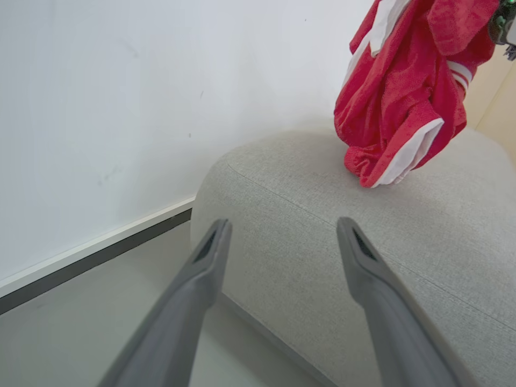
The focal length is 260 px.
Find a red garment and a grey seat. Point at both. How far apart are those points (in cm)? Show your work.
Red garment: at (403, 90), depth ≈ 29.2 cm
Grey seat: at (448, 223), depth ≈ 34.1 cm
Difference across the image ≈ 17.5 cm
Depth difference = 34.1 - 29.2 = 4.9 cm
Straight-line distance = sqrt(difference across the image^2 + depth difference^2) = sqrt(17.5^2 + 4.9^2) = 18.2 cm
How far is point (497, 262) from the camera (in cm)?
30.6
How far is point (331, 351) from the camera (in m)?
0.359
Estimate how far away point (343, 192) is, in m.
0.368
